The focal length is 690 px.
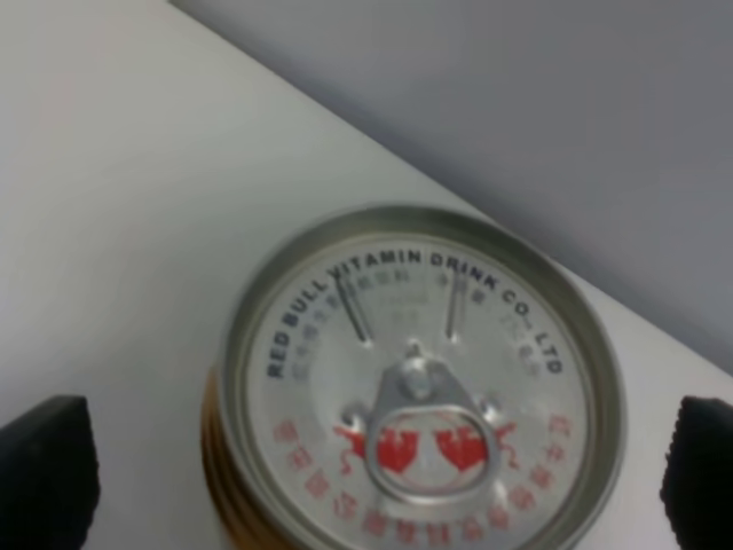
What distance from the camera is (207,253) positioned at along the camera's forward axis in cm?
21.2

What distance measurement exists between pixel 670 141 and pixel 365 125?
0.343 ft

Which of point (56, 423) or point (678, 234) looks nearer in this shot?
point (56, 423)

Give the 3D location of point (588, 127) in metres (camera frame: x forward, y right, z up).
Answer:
(0.193, 0.062, 0.042)

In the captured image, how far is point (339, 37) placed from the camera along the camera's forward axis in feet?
0.738

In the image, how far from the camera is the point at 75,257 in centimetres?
20.4

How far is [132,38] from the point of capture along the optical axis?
0.830 ft

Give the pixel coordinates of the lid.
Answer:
[418,391]

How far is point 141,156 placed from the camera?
0.744 ft

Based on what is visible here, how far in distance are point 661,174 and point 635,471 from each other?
84 millimetres

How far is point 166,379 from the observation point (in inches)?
7.46

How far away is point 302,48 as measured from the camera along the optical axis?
23.9 cm

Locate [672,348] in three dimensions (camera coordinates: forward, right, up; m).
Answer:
(0.224, 0.099, -0.022)

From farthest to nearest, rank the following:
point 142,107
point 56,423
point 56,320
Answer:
point 142,107 > point 56,320 > point 56,423

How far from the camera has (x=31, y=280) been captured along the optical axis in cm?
19.8

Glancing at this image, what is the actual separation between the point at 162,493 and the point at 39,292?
2.68 inches

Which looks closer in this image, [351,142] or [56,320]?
[56,320]
